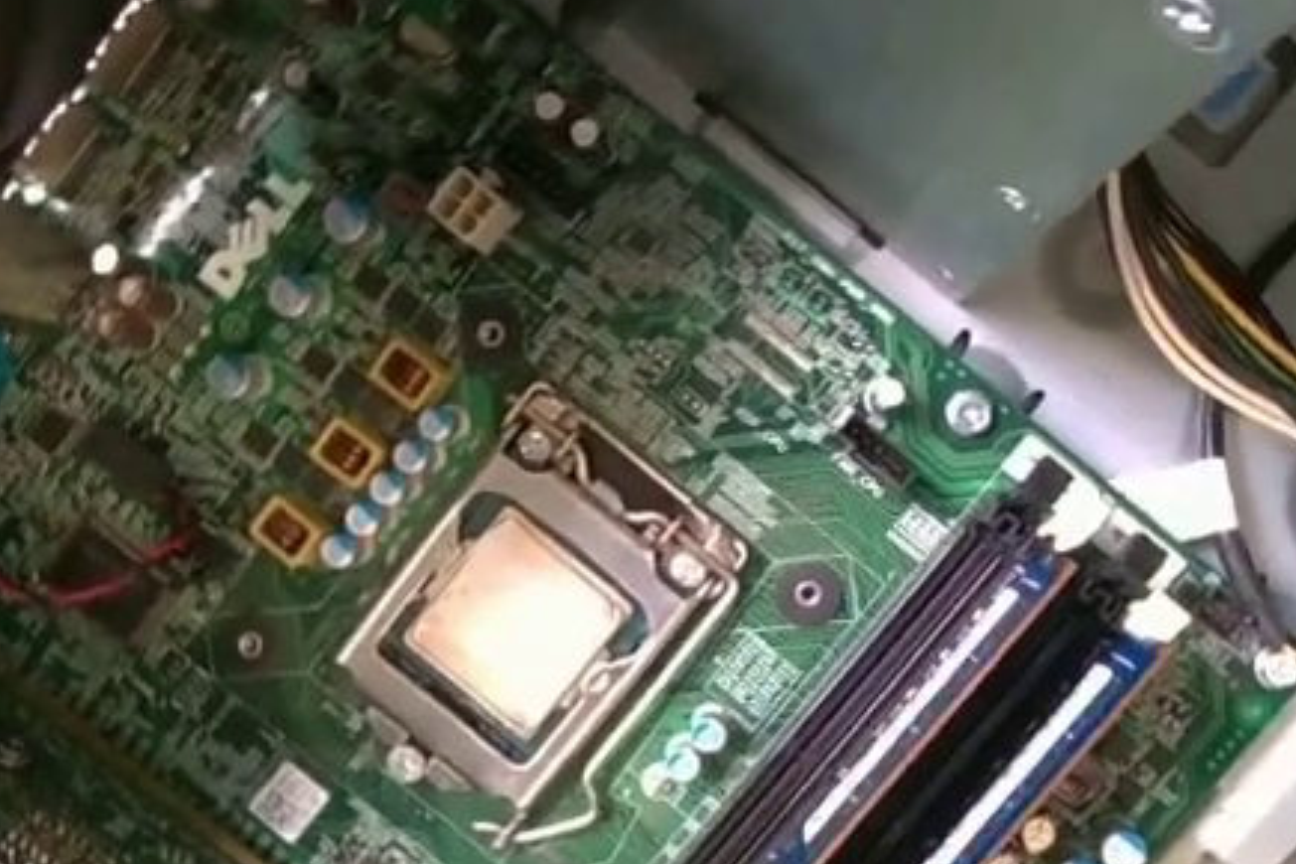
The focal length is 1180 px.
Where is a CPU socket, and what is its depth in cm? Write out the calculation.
Location: (573, 579)
Edges: (432, 753), (652, 467)
Size in pixels = √((652 - 432)² + (753 - 467)²) = 361 px
Physical size ≈ 6.7 cm
Depth = focal length · physical size / size in pixels = 1180 · 6.7 / 361 = 21.9 cm
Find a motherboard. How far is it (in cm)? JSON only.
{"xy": [472, 561], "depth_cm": 21.5}
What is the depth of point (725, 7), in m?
0.162
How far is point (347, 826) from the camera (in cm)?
22.6
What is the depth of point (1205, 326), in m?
0.204
